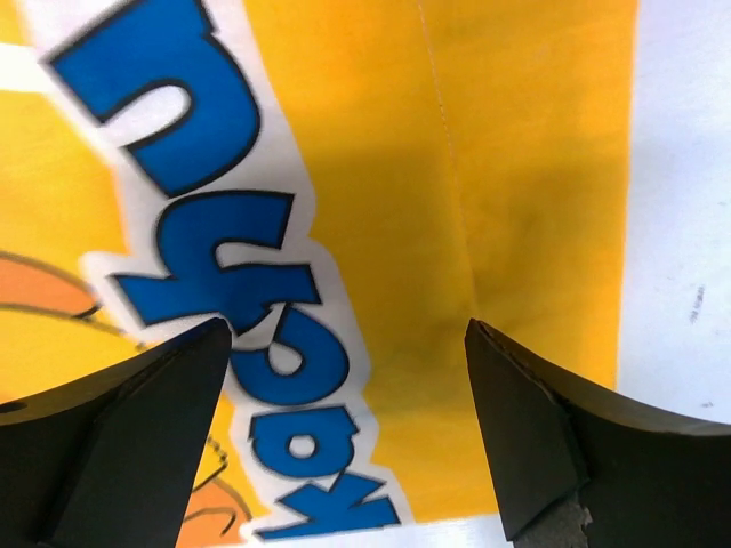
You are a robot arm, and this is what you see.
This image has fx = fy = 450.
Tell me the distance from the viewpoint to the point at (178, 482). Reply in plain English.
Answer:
The point at (178, 482) appears at a camera distance of 11.1 cm.
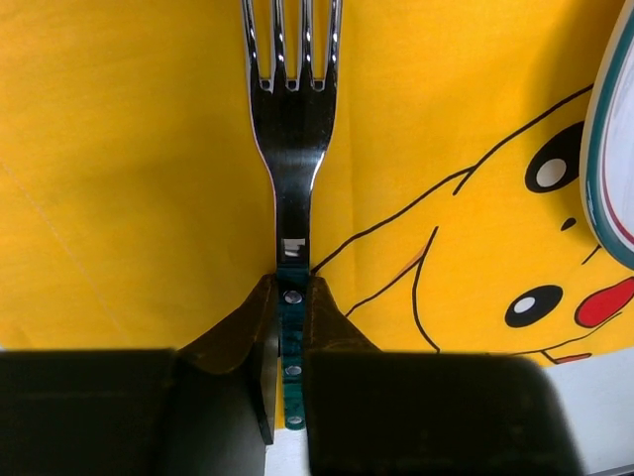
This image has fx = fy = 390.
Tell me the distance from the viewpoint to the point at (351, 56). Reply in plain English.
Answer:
The point at (351, 56) appears at a camera distance of 10.2 cm.
